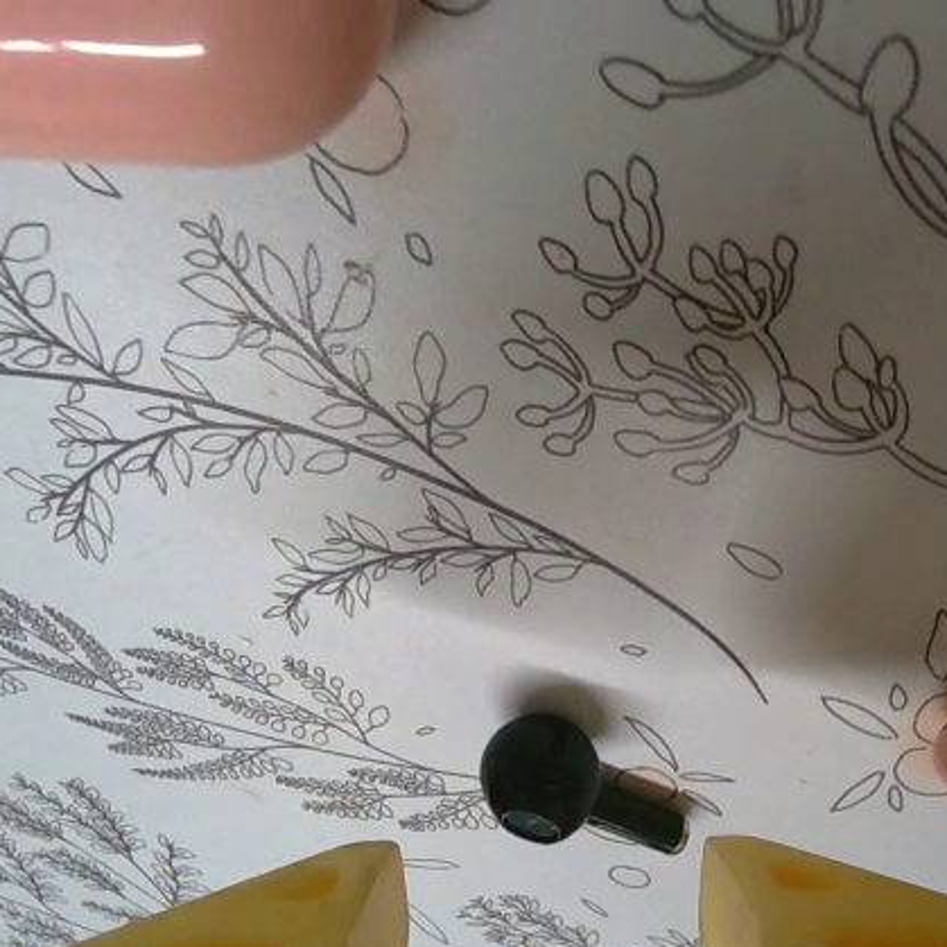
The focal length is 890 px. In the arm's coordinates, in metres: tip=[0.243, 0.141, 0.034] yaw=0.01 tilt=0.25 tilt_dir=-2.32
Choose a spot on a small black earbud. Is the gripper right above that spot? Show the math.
Small black earbud: pixel (543, 785)
Going straight down, the gripper lands at: (580, 723)
Gap right in the picture ≈ -0.004 m
Gap up in the picture ≈ -0.005 m
Picture right, in the arm's axes = (cos(yaw), sin(yaw)) = (cos(0.01), sin(0.01)) = (1.000, 0.010)
Picture up, in the arm's axes = (-sin(yaw), cos(yaw)) = (-0.010, 1.000)
Move = gap right * picture right + gap up * picture up = -0.004 * (1.000, 0.010) + (-0.005) * (-0.010, 1.000) = (-0.004, -0.005) m
New position = tip + move = (0.243, 0.141) + (-0.004, -0.005) = (0.239, 0.136) m
Length of the move = sqrt((-0.004)^2 + (-0.005)^2) = 0.006 m
Lined up (within 0.02 m)? 0.006 < 0.02, so yes
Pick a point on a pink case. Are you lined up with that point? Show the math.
Pink case: pixel (125, 80)
Going straight down, the gripper lands at: (580, 723)
Gap right in the picture ≈ -0.029 m
Gap up in the picture ≈ 0.074 m
Picture right, in the arm's axes = (cos(yaw), sin(yaw)) = (cos(0.01), sin(0.01)) = (1.000, 0.010)
Picture up, in the arm's axes = (-sin(yaw), cos(yaw)) = (-0.010, 1.000)
Move = gap right * picture right + gap up * picture up = -0.029 * (1.000, 0.010) + 0.074 * (-0.010, 1.000) = (-0.030, 0.074) m
New position = tip + move = (0.243, 0.141) + (-0.030, 0.074) = (0.213, 0.215) m
Length of the move = sqrt((-0.030)^2 + 0.074^2) = 0.080 m
Lined up (within 0.02 m)? 0.080 >= 0.02, so no
